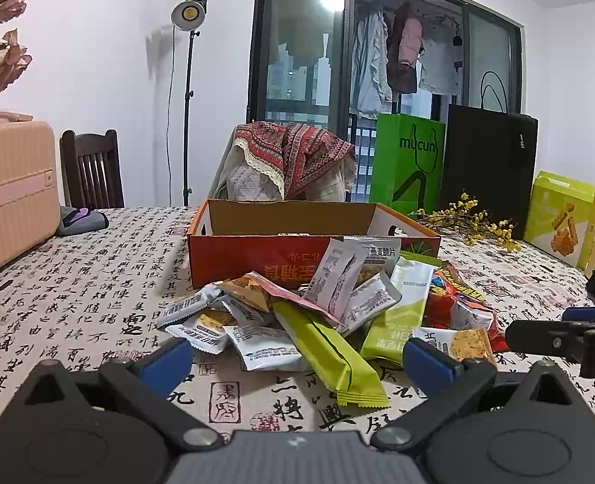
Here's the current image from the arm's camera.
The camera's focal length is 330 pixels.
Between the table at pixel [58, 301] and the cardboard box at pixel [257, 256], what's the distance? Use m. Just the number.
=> 0.260
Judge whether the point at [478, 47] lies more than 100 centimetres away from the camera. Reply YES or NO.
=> YES.
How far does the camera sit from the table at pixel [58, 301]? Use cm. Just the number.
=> 32.5
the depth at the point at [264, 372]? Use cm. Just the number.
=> 25.9
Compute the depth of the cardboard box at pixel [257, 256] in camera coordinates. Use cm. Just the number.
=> 38.5
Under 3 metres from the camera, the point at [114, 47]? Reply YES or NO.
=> YES.
